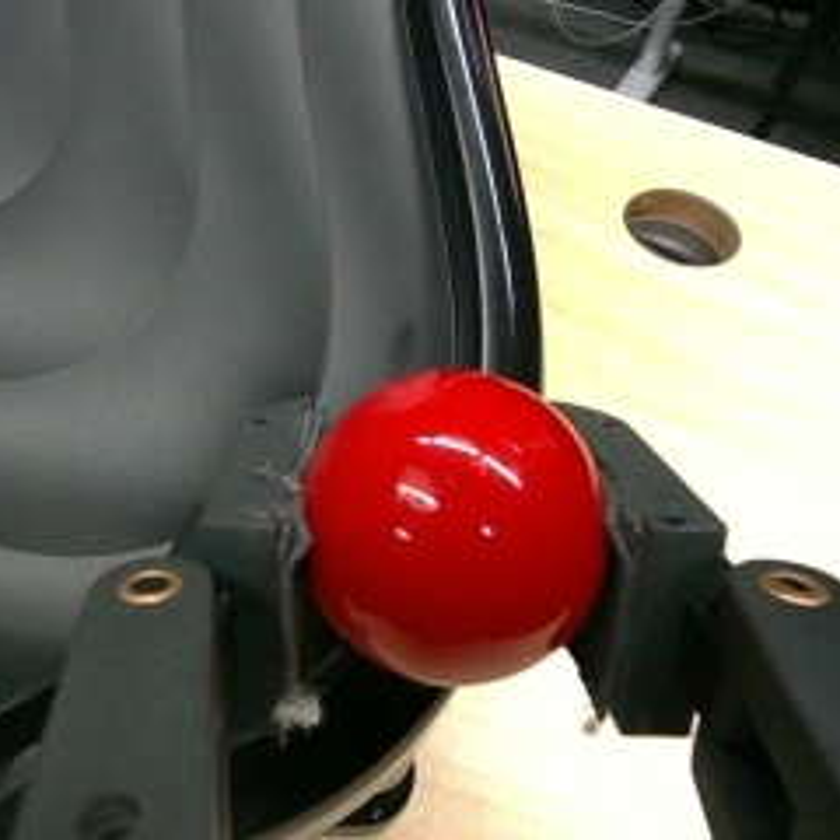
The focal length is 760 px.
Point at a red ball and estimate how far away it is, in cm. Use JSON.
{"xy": [453, 498], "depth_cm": 7.9}
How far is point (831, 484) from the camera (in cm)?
25.2
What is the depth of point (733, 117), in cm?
148.3
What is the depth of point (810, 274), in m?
0.311
